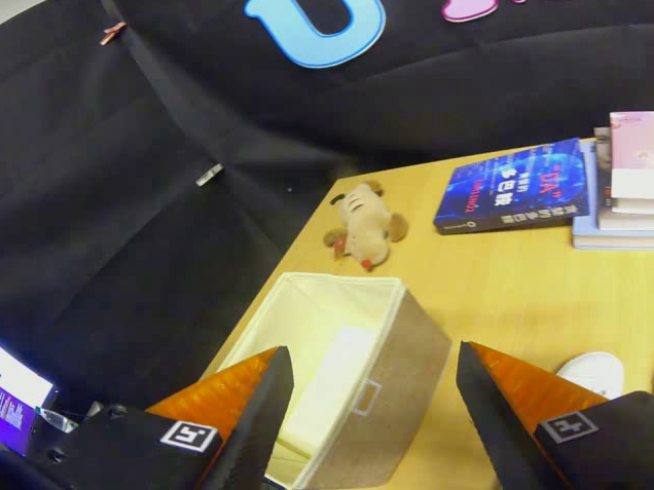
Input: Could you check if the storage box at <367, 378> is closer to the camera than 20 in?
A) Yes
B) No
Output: A) Yes
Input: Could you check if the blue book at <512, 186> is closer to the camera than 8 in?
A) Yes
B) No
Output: B) No
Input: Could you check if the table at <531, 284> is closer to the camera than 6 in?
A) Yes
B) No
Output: B) No
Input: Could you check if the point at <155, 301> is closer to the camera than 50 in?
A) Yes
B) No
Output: A) Yes
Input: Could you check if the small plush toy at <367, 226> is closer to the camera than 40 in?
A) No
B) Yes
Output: B) Yes
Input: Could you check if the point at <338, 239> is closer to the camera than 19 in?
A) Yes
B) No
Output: B) No
